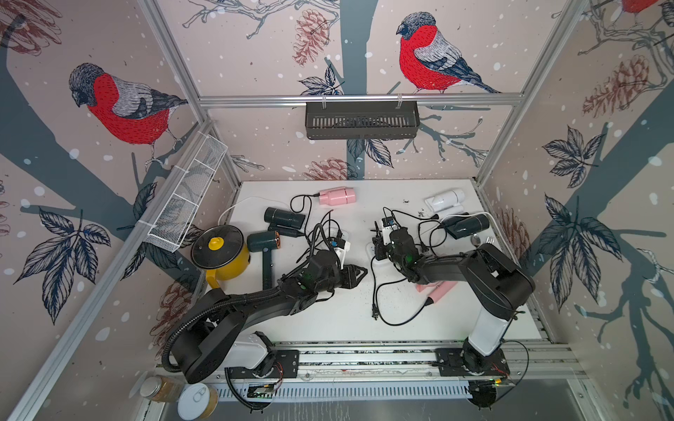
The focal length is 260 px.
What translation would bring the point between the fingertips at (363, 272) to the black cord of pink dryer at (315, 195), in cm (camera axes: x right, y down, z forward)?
-19.1, -25.9, 32.5
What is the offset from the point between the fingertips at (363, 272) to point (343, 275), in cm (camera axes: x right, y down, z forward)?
-6.2, -1.2, -8.4
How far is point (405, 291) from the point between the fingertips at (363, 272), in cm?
18.6
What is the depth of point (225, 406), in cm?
68.7
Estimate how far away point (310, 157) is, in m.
1.168
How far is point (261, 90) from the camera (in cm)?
94.1
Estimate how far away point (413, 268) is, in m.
0.713
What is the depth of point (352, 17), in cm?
78.0
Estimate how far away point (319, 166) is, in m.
1.221
